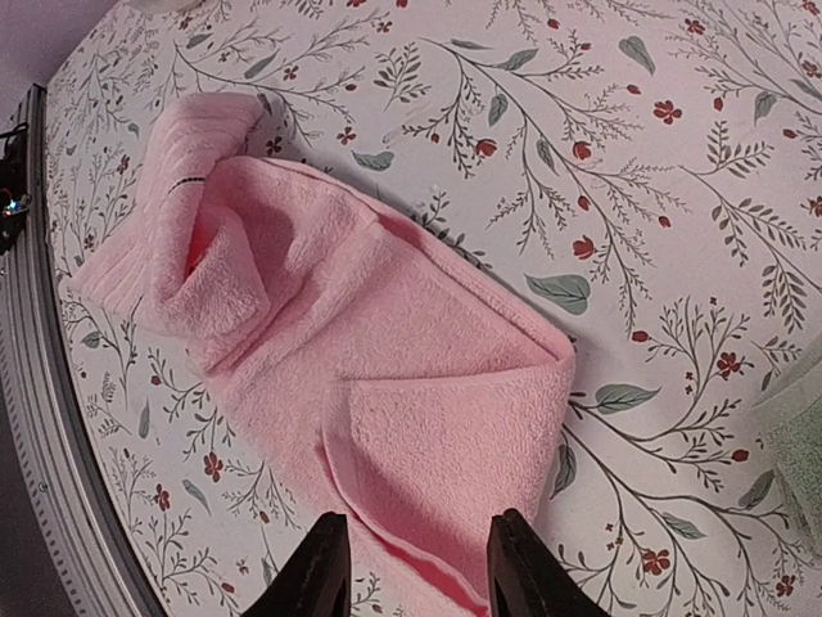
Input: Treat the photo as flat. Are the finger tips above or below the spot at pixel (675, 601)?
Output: above
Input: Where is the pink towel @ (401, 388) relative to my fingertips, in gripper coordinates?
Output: left by 0.7 cm, down by 4.3 cm, forward by 11.7 cm
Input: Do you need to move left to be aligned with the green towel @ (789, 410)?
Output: no
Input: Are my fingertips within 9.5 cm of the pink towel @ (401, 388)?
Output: no
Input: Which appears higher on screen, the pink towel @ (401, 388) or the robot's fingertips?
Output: the pink towel @ (401, 388)
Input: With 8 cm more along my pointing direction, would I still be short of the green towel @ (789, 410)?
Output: no
